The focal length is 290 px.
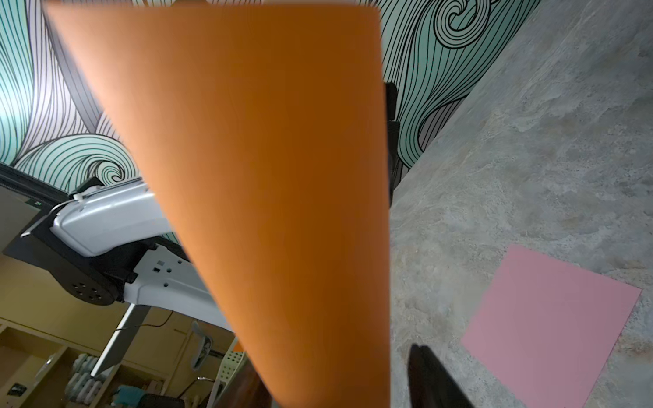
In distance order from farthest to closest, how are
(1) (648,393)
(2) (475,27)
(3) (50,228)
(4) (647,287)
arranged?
(2) (475,27), (3) (50,228), (4) (647,287), (1) (648,393)

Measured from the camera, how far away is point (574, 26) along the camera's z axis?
382 millimetres

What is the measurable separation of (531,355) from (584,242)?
10.5 centimetres

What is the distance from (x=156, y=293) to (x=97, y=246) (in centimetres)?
9.3

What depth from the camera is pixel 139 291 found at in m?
0.389

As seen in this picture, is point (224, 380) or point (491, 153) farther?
point (224, 380)

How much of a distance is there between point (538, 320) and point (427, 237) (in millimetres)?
209

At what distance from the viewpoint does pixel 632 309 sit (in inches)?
8.22

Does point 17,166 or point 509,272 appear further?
point 17,166

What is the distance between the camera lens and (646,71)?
273 millimetres

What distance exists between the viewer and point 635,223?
9.06 inches

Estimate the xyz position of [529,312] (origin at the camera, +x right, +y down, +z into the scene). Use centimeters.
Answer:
(19.2, 9.5, 27.6)

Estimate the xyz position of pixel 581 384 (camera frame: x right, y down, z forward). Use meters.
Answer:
(0.191, 0.126, 0.217)

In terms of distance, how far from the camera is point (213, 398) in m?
1.263

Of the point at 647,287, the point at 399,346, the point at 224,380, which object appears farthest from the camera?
the point at 224,380

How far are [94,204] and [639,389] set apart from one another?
1.544ft

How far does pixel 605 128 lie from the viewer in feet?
0.936

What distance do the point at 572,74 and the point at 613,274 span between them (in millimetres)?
248

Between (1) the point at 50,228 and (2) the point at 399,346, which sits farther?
(2) the point at 399,346

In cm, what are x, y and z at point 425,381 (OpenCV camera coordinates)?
(2.7, 4.5, 8.0)

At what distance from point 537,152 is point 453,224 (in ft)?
0.441

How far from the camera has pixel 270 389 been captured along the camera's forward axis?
7.6 centimetres

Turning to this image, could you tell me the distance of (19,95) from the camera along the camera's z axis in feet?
1.994
